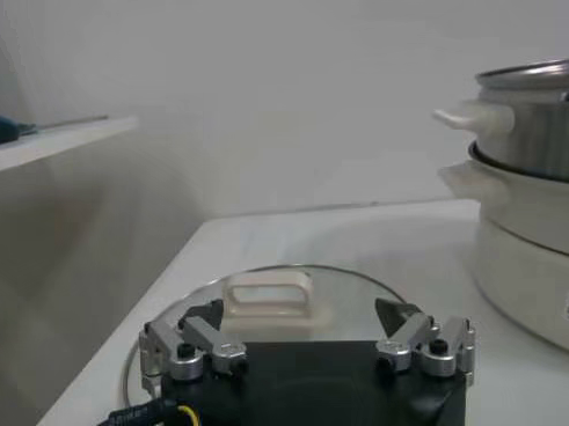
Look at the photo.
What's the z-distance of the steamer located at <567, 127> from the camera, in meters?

Around 0.256 m.

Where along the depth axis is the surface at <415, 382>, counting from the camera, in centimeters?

Looks like 14.2 cm.

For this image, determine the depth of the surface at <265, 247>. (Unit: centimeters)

I'd estimate 57.5 cm.

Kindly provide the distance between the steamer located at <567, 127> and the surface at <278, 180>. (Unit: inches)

Just about 19.1 in.

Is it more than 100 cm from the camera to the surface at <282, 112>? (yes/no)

No

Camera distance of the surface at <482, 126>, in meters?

Looks like 0.307 m.

